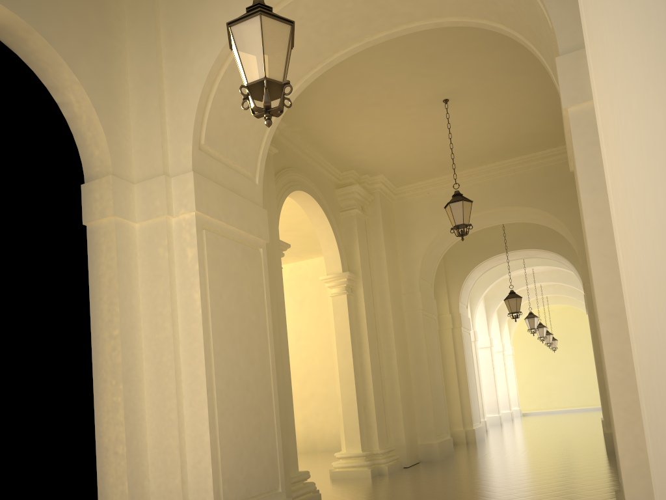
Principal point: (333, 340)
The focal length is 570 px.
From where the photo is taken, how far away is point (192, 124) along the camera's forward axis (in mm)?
5990

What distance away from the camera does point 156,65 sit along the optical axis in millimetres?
6124

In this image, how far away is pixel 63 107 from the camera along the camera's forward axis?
5848 millimetres

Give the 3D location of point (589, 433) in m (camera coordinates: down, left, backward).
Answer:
(2.75, -7.66, -17.01)

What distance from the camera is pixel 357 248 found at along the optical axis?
12.5 meters

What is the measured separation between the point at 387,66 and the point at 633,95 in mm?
9035

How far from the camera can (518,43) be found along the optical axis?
8.55 metres

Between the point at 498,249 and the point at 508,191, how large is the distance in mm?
4588

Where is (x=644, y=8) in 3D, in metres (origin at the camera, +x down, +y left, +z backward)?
(-0.33, -0.31, -0.56)

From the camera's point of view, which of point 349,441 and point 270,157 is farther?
point 349,441

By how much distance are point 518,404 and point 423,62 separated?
2688cm

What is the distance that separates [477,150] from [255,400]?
27.6 feet

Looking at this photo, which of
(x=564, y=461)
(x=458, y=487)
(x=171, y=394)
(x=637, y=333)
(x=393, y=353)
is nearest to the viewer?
(x=637, y=333)

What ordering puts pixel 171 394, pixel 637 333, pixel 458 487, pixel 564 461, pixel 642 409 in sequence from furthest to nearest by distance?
pixel 564 461, pixel 458 487, pixel 171 394, pixel 642 409, pixel 637 333

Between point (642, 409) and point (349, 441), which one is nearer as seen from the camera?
point (642, 409)

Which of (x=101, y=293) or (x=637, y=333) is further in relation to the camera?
(x=101, y=293)

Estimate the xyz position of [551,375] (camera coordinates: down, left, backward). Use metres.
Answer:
(2.28, -14.29, -37.19)

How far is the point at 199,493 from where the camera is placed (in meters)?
5.63

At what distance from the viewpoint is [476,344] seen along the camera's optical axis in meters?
22.7

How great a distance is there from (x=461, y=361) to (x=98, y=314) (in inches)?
529

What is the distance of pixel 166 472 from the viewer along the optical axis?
5692mm

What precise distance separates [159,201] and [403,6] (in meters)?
3.33

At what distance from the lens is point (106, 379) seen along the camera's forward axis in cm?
571
